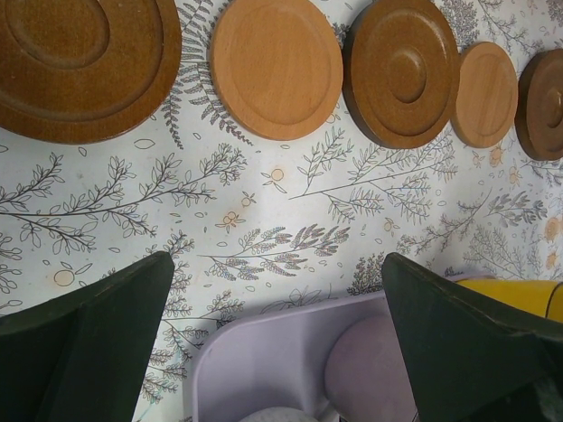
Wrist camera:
Input: Has the spot at (x=20, y=127) got more than 0.1 m of space between it and the camera? (Y/N)
Output: Y
Input: The spot at (x=481, y=211) — depth? (in m) Number only.
Output: 0.334
Input: Give me the depth of the spot at (x=337, y=350). (in m) Number only.
Output: 0.258
